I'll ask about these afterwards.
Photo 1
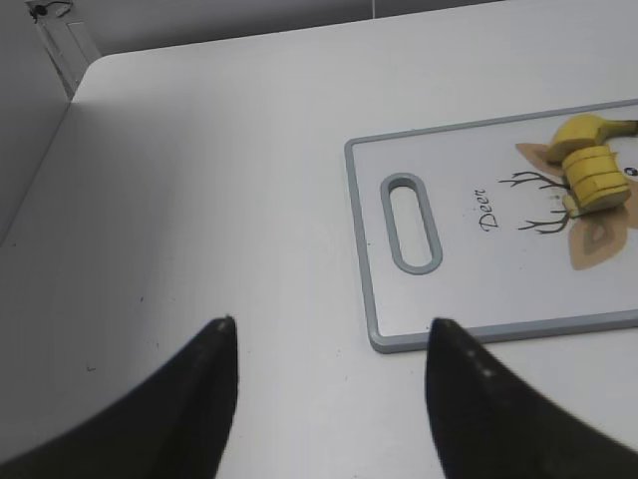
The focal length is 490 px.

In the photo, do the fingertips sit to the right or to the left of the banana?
Left
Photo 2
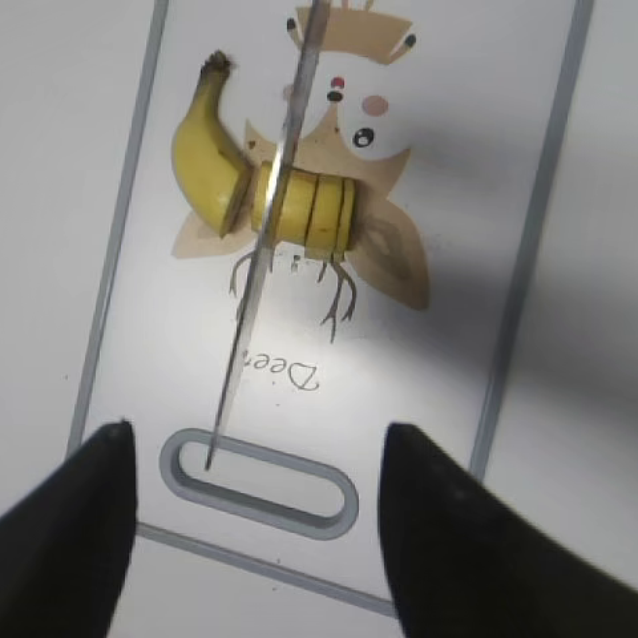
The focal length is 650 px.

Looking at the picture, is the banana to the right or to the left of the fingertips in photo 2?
Left
